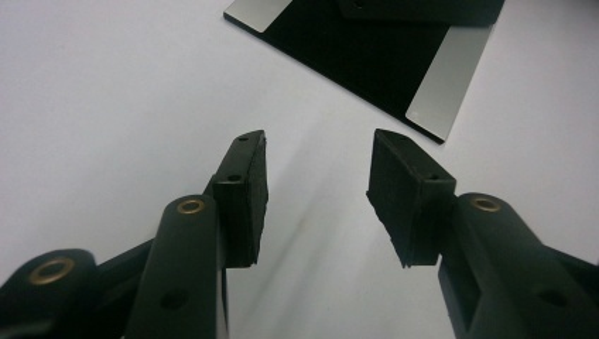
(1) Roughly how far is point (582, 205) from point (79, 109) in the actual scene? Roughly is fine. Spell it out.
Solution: twelve inches
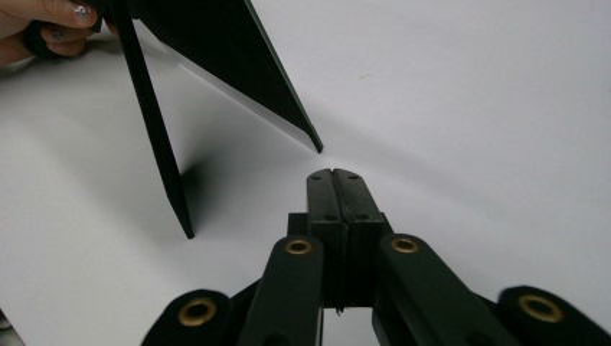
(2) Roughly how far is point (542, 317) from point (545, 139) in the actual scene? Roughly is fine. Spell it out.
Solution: seven inches
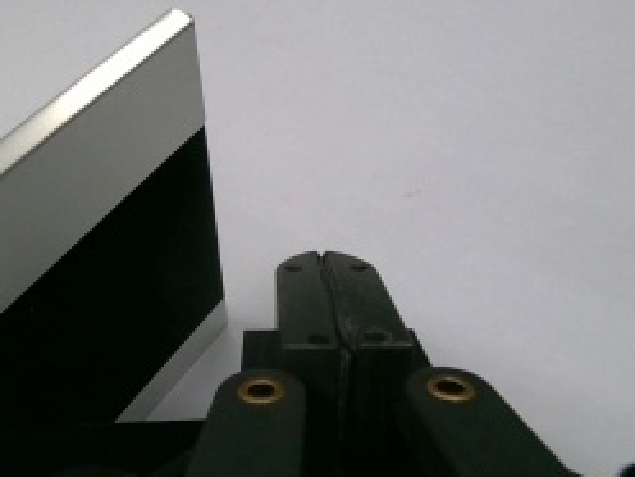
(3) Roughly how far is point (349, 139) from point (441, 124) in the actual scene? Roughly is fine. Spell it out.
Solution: two inches
